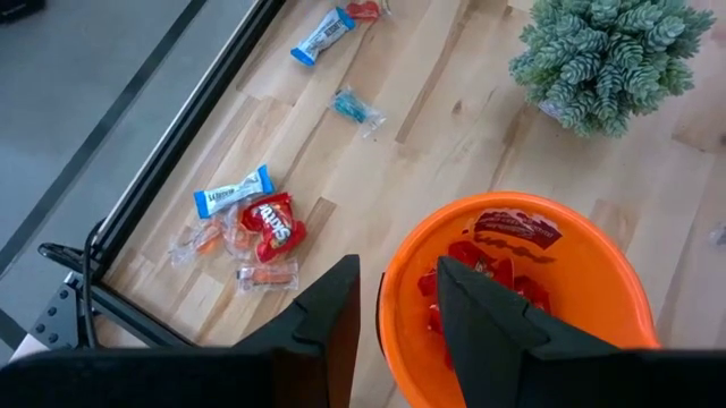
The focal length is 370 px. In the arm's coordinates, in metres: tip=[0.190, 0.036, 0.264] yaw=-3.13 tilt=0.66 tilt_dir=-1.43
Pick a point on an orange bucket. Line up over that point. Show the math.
Orange bucket: at (614, 272)
Spot straight below the gripper: (405, 301)
Gap right in the picture ≈ 0.136 m
Gap up in the picture ≈ 0.015 m
Picture right, in the arm's axes = (cos(yaw), sin(yaw)) = (cos(-3.13), sin(-3.13)) = (-1.000, -0.012)
Picture up, in the arm's axes = (-sin(yaw), cos(yaw)) = (0.012, -1.000)
Move = gap right × picture right + gap up × picture up = 0.136 × (-1.000, -0.012) + 0.015 × (0.012, -1.000) = (-0.136, -0.017) m
New position = tip + move = (0.190, 0.036) + (-0.136, -0.017) = (0.054, 0.019) m
Length of the move = √((-0.136)² + (-0.017)²) = 0.137 m
Lined up already (within 0.02 m)? 0.137 ≥ 0.02, so no
